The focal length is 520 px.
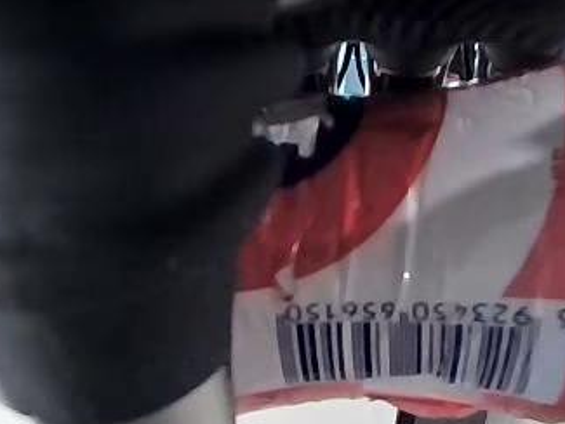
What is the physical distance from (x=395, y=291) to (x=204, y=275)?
0.132 ft

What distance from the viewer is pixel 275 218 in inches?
3.77

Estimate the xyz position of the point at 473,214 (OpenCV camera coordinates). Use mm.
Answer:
(33, 1, 92)

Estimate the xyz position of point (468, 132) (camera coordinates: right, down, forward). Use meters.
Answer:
(0.033, -0.014, 0.096)

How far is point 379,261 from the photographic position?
93mm

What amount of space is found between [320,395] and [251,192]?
0.166 ft

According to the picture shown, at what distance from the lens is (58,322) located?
0.063 metres

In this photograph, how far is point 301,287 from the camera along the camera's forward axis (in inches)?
3.71

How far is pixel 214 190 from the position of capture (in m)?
0.062

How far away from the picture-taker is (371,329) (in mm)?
94

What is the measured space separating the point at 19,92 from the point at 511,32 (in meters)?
0.074

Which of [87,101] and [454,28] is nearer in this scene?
[87,101]

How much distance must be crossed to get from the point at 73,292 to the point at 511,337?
72 mm

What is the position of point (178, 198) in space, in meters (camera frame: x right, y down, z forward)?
(-0.012, -0.001, 0.060)

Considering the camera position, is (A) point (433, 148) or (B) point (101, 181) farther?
(A) point (433, 148)

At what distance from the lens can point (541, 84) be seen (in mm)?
95

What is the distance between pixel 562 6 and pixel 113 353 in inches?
3.20

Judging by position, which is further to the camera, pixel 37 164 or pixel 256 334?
pixel 256 334

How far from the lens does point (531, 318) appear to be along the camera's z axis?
0.292 ft

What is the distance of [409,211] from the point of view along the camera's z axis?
0.094 m
